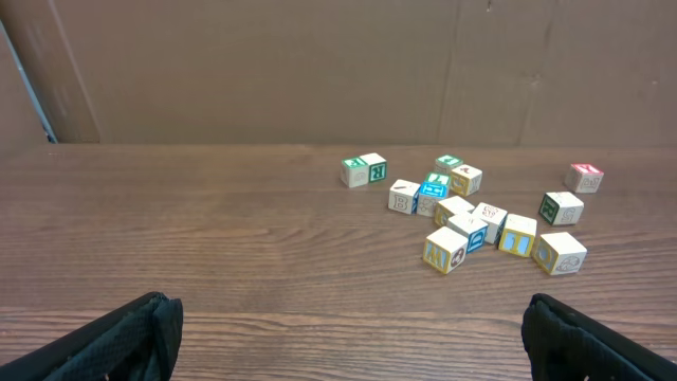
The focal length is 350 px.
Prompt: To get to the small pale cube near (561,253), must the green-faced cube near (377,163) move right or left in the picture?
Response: right

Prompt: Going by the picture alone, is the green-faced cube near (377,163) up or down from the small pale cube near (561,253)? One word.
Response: up

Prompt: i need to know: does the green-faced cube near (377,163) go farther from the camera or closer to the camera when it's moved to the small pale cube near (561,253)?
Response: closer

